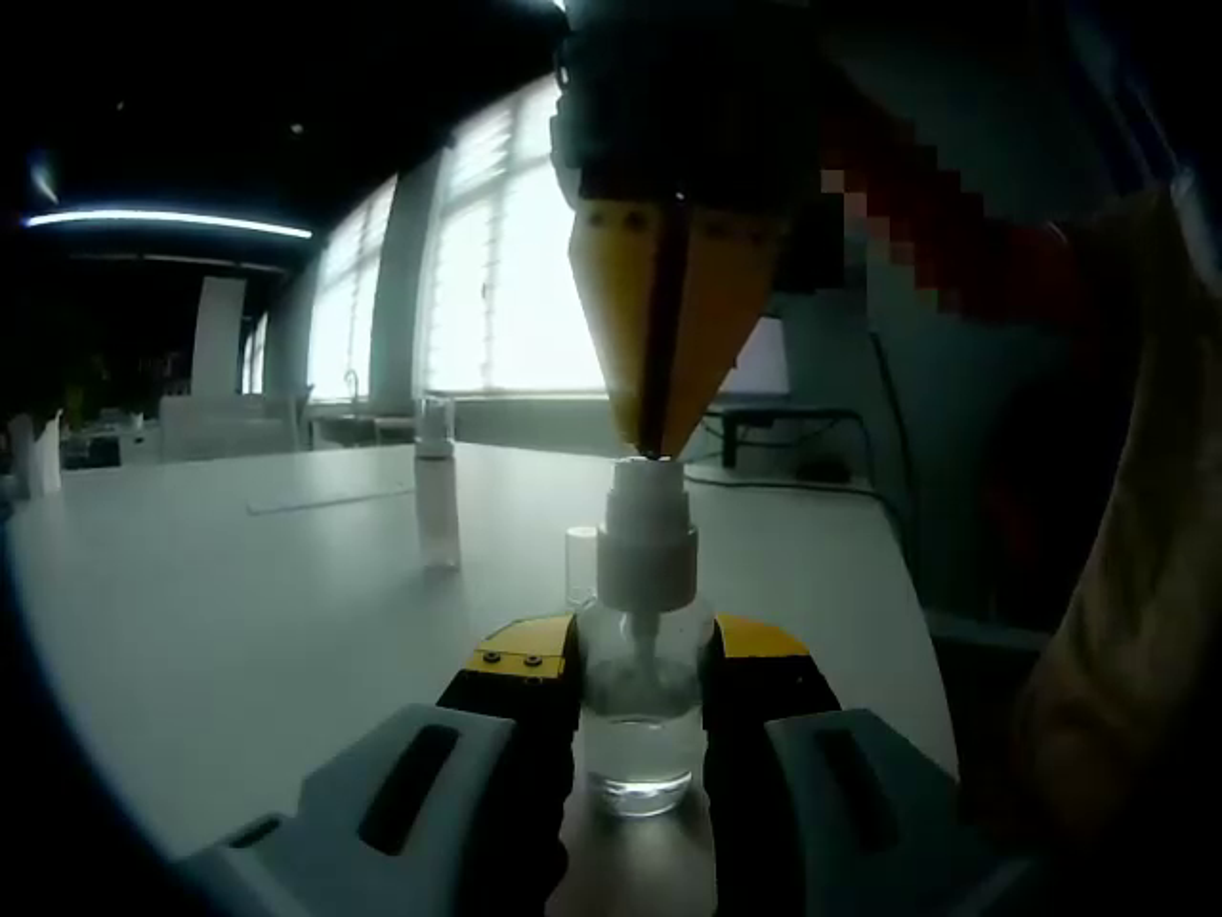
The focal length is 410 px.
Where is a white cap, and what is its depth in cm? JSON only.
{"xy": [646, 535], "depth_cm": 8.2}
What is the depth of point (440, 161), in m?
2.081
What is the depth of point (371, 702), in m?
0.117
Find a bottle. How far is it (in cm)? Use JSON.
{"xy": [646, 629], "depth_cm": 8.2}
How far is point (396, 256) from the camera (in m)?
2.309
